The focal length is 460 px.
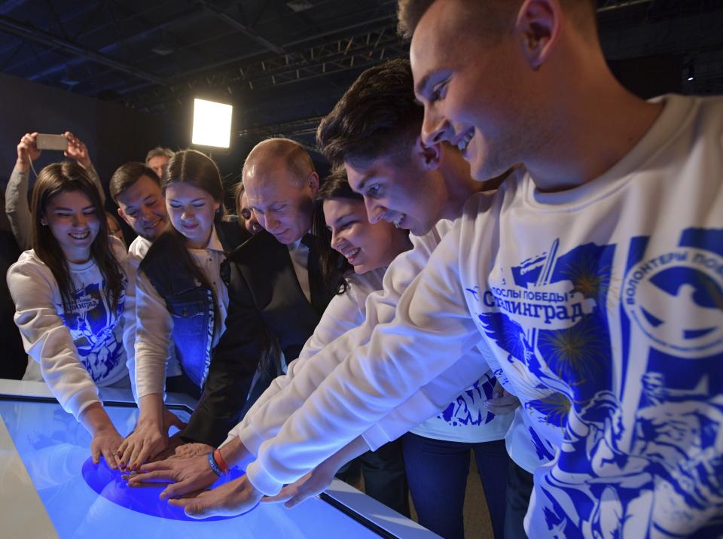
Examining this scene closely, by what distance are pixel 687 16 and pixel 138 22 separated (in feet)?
20.3

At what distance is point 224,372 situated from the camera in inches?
55.2

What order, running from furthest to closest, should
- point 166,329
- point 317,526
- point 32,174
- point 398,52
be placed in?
1. point 398,52
2. point 32,174
3. point 166,329
4. point 317,526

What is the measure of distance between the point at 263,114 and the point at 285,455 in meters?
8.72

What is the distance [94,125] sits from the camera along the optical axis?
431cm

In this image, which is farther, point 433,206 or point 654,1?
point 654,1

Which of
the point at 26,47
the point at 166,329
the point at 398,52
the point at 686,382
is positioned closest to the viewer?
the point at 686,382

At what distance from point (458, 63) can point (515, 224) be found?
8.3 inches

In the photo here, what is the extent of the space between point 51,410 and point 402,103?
52.8 inches

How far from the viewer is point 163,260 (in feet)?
5.09

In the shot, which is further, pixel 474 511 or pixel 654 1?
pixel 654 1

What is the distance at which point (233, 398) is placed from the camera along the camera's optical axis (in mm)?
1371

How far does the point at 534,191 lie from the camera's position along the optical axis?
59cm

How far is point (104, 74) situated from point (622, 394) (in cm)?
879

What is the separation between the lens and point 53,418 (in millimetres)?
1340

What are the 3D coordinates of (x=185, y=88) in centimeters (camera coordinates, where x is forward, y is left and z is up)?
(737, 279, 288)

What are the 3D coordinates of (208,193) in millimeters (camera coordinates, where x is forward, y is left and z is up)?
(1637, 538, 270)

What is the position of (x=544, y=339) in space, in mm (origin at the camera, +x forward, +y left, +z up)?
(574, -226, -87)

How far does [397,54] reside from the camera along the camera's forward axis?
19.2ft

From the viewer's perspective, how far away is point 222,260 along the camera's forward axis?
5.44 feet

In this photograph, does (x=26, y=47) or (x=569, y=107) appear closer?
(x=569, y=107)

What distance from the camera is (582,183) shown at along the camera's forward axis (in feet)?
1.75

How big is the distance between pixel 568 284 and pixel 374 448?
60 centimetres
